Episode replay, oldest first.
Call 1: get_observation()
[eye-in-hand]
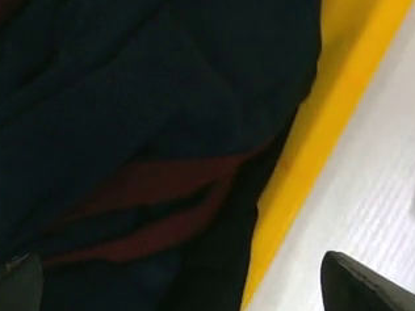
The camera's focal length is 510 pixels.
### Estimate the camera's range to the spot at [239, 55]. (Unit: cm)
19.9

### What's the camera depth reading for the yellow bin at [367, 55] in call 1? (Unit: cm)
19.9

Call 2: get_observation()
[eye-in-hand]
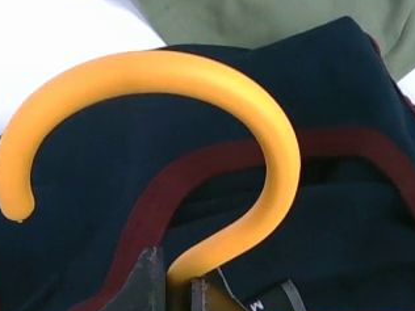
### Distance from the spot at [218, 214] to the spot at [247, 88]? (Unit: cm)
14.8

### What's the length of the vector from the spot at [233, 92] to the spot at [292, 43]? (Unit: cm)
23.0

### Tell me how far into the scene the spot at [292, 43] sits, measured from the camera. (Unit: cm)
31.1

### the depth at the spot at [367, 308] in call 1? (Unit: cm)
11.2

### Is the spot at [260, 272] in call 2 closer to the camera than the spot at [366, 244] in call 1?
yes

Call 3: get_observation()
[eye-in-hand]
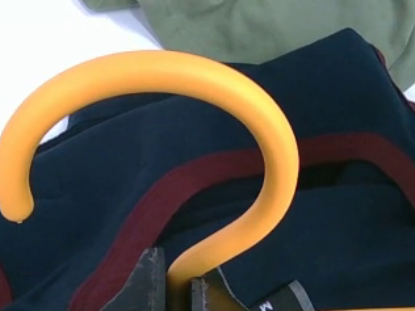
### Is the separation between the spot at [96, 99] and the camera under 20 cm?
yes

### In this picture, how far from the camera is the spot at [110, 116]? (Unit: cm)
31.5

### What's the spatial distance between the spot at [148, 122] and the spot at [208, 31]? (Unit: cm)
11.5

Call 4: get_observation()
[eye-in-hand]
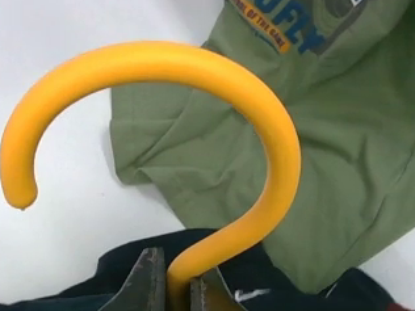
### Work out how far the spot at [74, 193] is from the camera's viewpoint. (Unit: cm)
47.8

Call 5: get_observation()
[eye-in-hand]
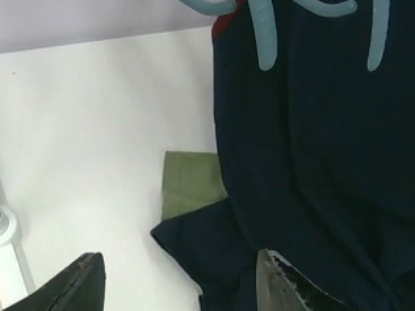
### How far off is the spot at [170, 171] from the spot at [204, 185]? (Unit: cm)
4.9

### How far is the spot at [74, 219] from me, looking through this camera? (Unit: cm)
61.4

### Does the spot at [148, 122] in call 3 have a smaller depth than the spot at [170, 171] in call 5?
yes

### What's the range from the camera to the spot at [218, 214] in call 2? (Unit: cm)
23.6

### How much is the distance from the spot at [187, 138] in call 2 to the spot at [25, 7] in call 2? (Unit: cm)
15.3

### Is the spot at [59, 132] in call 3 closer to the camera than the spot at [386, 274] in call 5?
yes

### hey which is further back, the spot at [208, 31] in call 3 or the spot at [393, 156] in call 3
spot at [208, 31] in call 3

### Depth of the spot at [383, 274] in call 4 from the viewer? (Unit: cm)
45.2

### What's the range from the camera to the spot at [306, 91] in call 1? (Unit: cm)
21.3

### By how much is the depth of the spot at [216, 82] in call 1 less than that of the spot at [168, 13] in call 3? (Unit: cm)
17.1

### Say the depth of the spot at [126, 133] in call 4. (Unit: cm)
48.6

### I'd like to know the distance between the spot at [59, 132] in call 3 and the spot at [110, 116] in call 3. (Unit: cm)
4.1

